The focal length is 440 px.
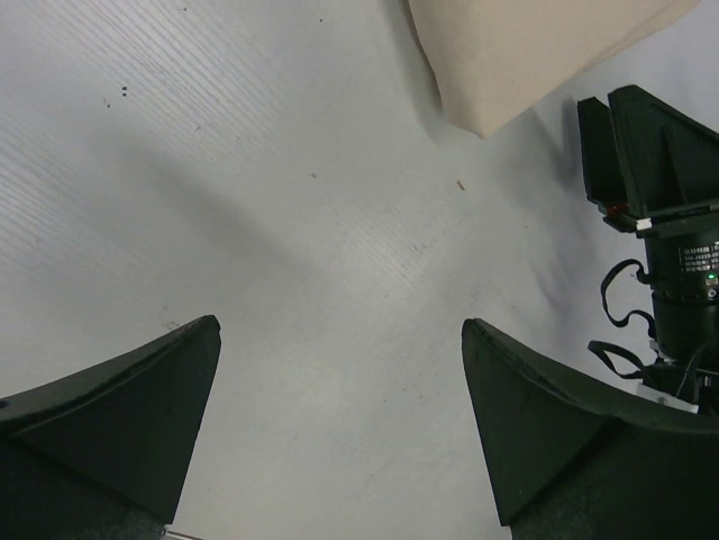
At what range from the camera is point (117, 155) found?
227 millimetres

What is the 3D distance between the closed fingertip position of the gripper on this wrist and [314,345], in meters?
0.183

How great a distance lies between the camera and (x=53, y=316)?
9.43 inches

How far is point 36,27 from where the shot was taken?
19.5 centimetres

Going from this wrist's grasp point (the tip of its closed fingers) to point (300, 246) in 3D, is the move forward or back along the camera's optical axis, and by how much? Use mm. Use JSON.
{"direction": "forward", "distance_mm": 144}

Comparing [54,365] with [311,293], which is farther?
[311,293]

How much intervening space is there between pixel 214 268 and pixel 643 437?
250mm

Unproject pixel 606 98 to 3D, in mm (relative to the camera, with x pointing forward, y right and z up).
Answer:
(376, 214, 152)

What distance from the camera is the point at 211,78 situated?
234mm

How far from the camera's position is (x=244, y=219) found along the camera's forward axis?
0.270 metres

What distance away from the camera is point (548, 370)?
0.096 metres

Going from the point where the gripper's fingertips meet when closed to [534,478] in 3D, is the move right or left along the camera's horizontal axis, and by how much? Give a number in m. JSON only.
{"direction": "right", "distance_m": 0.042}

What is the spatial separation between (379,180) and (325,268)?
0.232 ft

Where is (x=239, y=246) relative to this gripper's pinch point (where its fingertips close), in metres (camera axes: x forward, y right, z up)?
(0.125, -0.068, 0.035)

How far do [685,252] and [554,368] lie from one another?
25.9 cm

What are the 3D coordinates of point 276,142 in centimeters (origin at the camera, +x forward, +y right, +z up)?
(26.2, -4.8, 7.9)

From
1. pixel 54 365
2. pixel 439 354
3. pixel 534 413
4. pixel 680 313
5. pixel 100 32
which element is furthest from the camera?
pixel 439 354

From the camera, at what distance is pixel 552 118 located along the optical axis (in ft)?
1.168

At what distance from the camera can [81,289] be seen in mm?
241

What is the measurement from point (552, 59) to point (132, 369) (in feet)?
0.907

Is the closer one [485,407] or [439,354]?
[485,407]

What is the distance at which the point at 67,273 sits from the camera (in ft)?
0.773

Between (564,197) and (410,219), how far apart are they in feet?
0.543

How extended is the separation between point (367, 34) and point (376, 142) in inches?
2.52

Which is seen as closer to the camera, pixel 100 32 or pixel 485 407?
pixel 485 407

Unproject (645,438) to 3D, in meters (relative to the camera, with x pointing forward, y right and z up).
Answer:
(0.056, 0.037, -0.021)

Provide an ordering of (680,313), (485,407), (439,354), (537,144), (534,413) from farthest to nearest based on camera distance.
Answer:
(439,354), (537,144), (680,313), (485,407), (534,413)
